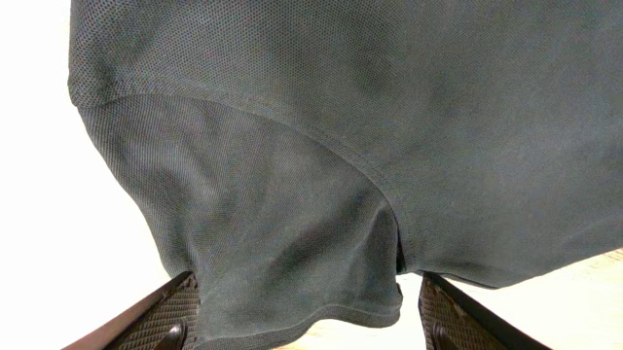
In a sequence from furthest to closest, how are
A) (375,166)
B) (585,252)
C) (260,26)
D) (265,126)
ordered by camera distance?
1. (585,252)
2. (375,166)
3. (265,126)
4. (260,26)

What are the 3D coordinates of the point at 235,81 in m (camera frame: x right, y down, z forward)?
(-0.031, -0.038, 0.127)

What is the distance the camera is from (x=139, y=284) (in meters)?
0.171

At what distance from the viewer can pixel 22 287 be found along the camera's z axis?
6.19 inches

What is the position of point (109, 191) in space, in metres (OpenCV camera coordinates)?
(-0.090, 0.007, 0.140)

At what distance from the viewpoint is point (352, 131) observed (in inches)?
5.82

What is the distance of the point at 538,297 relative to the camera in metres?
0.260

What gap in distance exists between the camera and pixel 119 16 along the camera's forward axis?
0.355ft

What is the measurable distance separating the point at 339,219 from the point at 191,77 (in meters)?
0.101

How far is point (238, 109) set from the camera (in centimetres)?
13.3

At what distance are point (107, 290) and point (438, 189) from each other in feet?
0.621

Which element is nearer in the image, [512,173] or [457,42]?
[457,42]

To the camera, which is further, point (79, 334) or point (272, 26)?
point (79, 334)

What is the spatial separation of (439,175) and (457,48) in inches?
2.59

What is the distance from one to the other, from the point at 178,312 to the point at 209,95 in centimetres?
8.2

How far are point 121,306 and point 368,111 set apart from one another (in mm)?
172

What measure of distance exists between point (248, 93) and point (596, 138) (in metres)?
0.199

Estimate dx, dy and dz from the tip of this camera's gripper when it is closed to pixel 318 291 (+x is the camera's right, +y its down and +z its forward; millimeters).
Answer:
(5, 38, 101)

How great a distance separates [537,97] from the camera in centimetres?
15.9

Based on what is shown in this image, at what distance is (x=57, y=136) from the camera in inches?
4.89

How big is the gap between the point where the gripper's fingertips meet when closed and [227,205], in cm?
7.5

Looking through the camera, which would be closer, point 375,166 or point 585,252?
point 375,166

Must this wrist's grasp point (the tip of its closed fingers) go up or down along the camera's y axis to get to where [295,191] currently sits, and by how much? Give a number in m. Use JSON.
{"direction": "up", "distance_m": 0.026}

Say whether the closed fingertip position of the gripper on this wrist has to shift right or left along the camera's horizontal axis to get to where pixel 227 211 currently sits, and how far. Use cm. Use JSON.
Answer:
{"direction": "left", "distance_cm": 4.1}

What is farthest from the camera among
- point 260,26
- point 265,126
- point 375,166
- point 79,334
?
point 79,334

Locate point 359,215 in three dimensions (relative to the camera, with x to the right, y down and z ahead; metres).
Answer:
(0.026, 0.021, 0.173)

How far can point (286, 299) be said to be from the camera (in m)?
0.193
